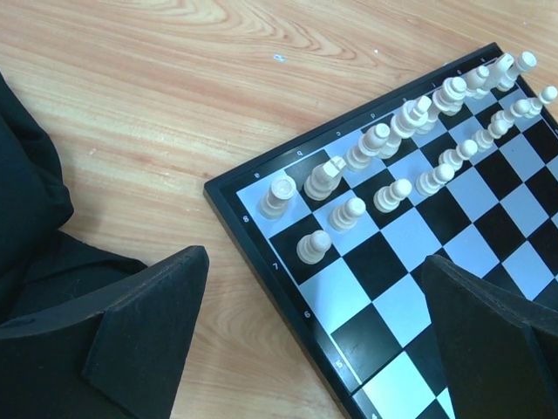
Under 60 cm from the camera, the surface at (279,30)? Yes.
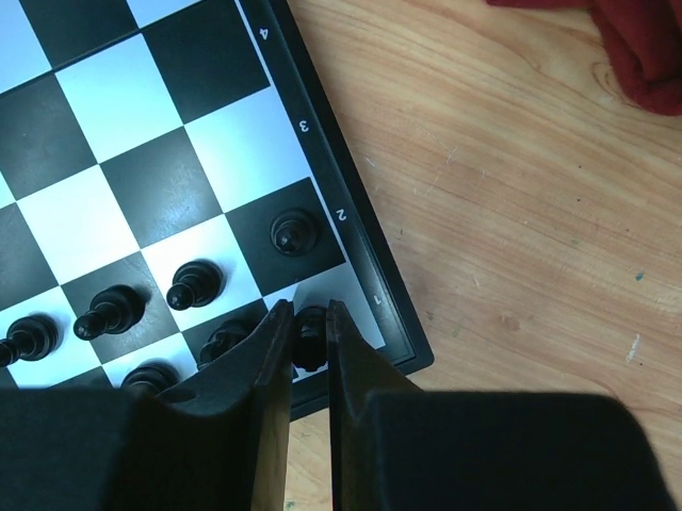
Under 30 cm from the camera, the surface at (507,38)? Yes.
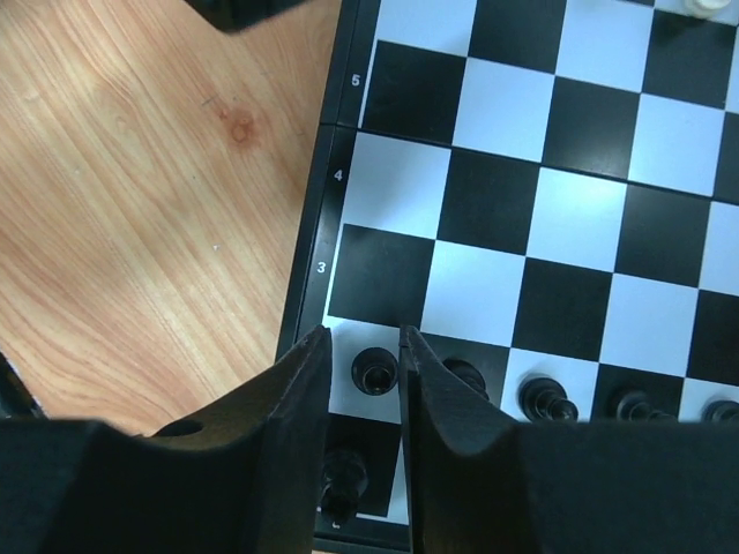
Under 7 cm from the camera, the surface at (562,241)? No.
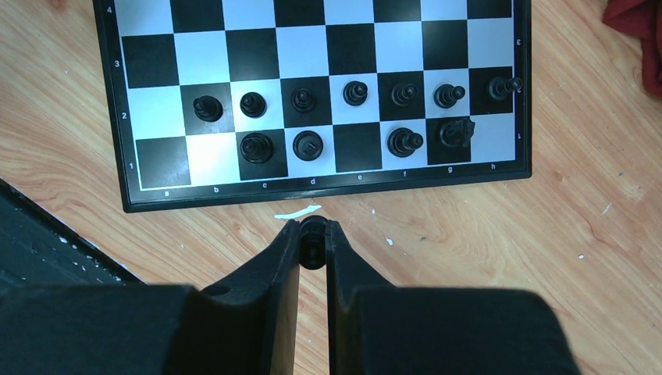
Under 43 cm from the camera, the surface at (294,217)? Yes.
